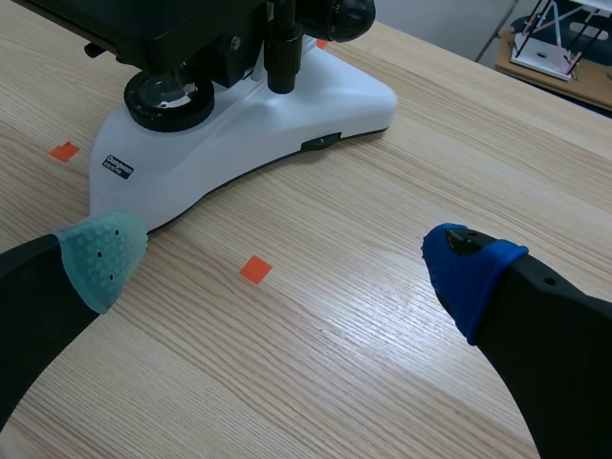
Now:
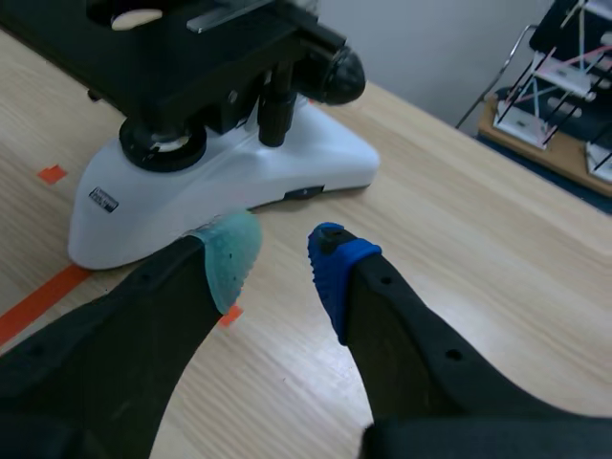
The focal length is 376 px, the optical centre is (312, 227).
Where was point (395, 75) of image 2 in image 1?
[400, 20]
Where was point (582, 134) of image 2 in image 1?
[609, 58]
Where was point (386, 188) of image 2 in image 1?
[406, 130]
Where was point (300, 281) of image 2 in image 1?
[327, 232]
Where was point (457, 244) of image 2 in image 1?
[486, 180]
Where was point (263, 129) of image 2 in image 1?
[271, 75]
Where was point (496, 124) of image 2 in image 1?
[514, 58]
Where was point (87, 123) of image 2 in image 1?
[91, 97]
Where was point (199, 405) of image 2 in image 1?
[239, 362]
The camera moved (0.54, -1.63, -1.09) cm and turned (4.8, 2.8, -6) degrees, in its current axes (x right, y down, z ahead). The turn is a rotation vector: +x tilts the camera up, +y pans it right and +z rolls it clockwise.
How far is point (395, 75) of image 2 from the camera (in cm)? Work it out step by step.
Match in image 1: (400, 20)
Lens distortion: small
Corrected for the turn = (400, 20) rotated by (-4.8, -2.8, 6) degrees = (396, 70)
Parallax in y = 70 - 75 = -5 px, too small to triangulate
Depth ~ 142.9 cm
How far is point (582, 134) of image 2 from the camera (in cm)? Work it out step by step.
Match in image 1: (609, 58)
Lens distortion: small
Corrected for the turn = (609, 58) rotated by (-4.8, -2.8, 6) degrees = (585, 128)
Parallax in y = 128 - 134 = -6 px, too small to triangulate
Depth ~ 110.2 cm
